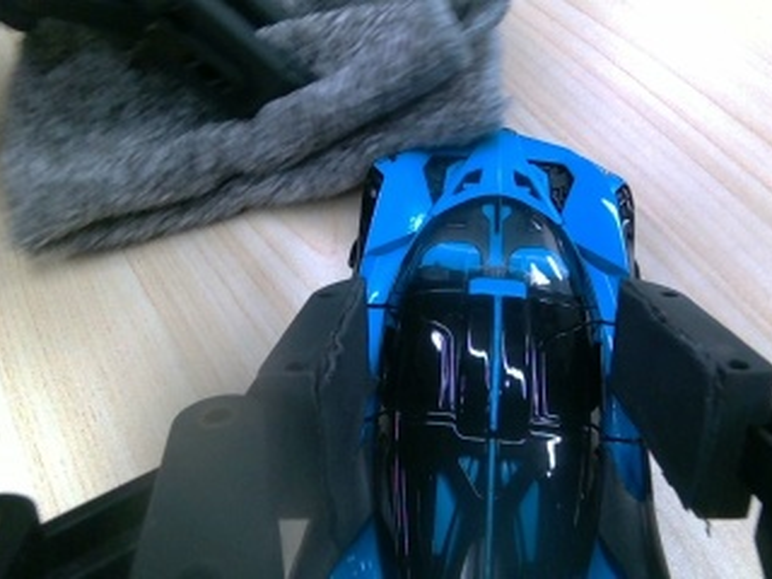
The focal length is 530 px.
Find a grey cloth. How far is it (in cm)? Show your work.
Location: (131, 167)
Edges: (5, 142), (502, 97)
Apparent span = √((502 − 5)² + (142 − 97)²) = 499 px
Physical span ≈ 14.3 cm
Depth = focal length × physical span ÷ apparent span = 530 × 14.3 ÷ 499 = 15.2 cm
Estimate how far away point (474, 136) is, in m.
0.142
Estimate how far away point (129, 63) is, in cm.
14.5
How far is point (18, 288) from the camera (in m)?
0.144
